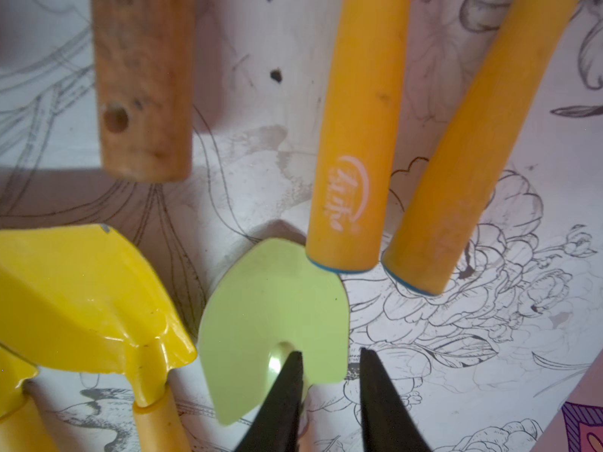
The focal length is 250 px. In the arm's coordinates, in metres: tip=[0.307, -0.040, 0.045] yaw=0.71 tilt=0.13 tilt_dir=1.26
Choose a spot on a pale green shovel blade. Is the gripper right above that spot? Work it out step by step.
Pale green shovel blade: pixel (274, 309)
Spot straight below the gripper: (326, 302)
Offset right in the picture ≈ -0.025 m
Offset up in the picture ≈ -0.001 m
Picture right, in the arm's axes = (cos(yaw), sin(yaw)) = (cos(0.71), sin(0.71)) = (0.758, 0.652)
Picture up, in the arm's axes = (-sin(yaw), cos(yaw)) = (-0.652, 0.758)
Move = offset right × picture right + offset up × picture up = -0.025 × (0.758, 0.652) + (-0.001) × (-0.652, 0.758) = (-0.018, -0.017) m
Goal = tip + move = (0.307, -0.040) + (-0.018, -0.017) = (0.289, -0.057) m
Distance to move = √((-0.018)² + (-0.017)²) = 0.025 m
Lined up (within 0.02 m)? 0.025 ≥ 0.02, so no
